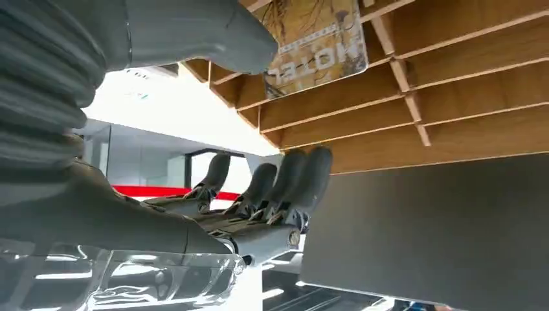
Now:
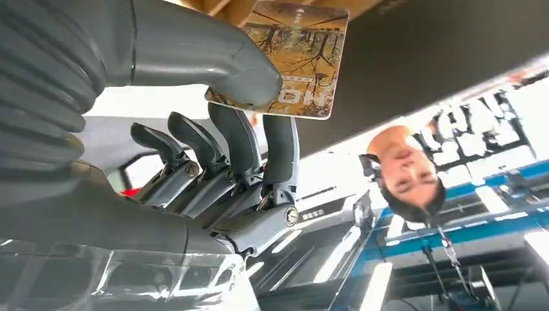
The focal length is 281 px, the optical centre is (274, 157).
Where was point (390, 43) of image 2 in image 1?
[469, 205]
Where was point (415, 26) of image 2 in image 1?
[511, 199]
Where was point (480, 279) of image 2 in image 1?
out of view
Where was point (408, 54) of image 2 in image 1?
[489, 230]
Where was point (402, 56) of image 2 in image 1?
[479, 228]
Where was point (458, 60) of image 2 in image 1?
out of view
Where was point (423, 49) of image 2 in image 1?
[512, 235]
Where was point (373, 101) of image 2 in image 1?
[422, 264]
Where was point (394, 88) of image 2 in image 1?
[454, 263]
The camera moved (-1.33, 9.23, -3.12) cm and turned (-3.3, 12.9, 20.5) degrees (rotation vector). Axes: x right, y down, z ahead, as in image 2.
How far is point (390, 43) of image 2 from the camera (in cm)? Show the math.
Match in image 1: (469, 205)
Lens distortion: small
Without the rotation = (469, 205) rotated by (3.3, -12.9, -20.5) degrees = (389, 132)
Shift in y = 132 − 43 = 89 px
Pixels from centre = 132 − 157 = -25 px
Depth = (focal length × move down − pixels from centre × move ahead) ÷ shift = (281 × 9.23 − (-25) × (-3.12)) ÷ 89 = (2593.63 − 78) ÷ 89 = 2515.63 ÷ 89 = 28.3 cm
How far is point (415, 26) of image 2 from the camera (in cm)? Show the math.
Match in image 1: (511, 199)
Lens distortion: small
Without the rotation = (511, 199) rotated by (3.3, -12.9, -20.5) degrees = (417, 115)
Shift in y = 115 − 26 = 89 px
Pixels from centre = 115 − 157 = -42 px
Depth = (focal length × move down − pixels from centre × move ahead) ÷ shift = (281 × 9.23 − (-42) × (-3.12)) ÷ 89 = (2593.63 − 131.04) ÷ 89 = 2462.59 ÷ 89 = 27.7 cm
